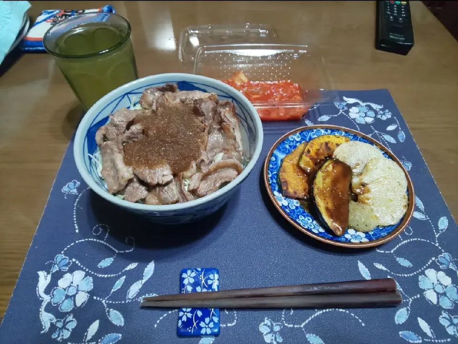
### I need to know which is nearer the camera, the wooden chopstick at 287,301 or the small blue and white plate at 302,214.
The wooden chopstick.

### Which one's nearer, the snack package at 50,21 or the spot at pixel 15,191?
The spot at pixel 15,191.

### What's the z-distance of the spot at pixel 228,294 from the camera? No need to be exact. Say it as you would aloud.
Twenty-six centimetres.

